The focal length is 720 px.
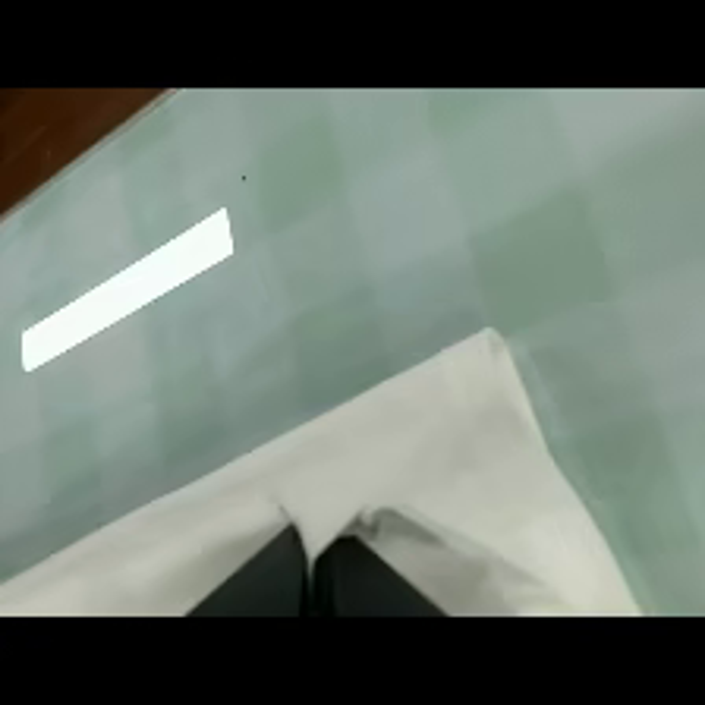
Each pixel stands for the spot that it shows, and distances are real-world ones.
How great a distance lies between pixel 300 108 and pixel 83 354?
157 millimetres

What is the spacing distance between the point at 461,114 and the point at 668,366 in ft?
0.38

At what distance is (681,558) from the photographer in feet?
0.65

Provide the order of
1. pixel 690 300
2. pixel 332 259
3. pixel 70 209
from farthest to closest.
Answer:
pixel 70 209 > pixel 332 259 > pixel 690 300

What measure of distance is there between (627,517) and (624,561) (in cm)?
1.2

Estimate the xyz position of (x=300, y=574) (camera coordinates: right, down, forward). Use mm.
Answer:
(-1, 40, 158)

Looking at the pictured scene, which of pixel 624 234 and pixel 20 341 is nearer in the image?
pixel 624 234

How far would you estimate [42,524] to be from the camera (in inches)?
14.01

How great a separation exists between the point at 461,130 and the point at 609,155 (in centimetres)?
5.4

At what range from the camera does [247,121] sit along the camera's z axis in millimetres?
316

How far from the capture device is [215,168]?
1.063 feet

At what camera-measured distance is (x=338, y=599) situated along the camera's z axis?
143 millimetres

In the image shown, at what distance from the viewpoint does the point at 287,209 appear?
297mm

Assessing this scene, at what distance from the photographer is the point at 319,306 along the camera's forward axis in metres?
0.28

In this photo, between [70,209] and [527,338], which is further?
[70,209]

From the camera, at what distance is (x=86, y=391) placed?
1.155 feet

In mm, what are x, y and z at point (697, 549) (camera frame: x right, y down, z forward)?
(106, 43, 197)

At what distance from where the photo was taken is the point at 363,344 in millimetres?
266

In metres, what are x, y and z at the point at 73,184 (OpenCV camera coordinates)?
(-0.122, -0.109, 0.379)

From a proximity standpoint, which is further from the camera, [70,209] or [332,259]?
[70,209]

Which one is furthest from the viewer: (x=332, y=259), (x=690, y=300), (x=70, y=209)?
(x=70, y=209)

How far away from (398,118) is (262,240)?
2.86 inches

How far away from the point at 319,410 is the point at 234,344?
54mm
